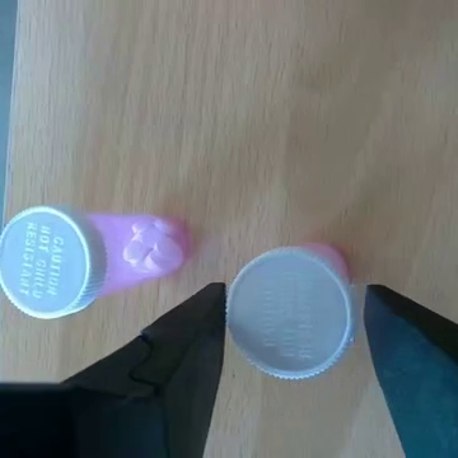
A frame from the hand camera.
distance from fingertips to the pink bottle at (x=289, y=313):
1.6 cm
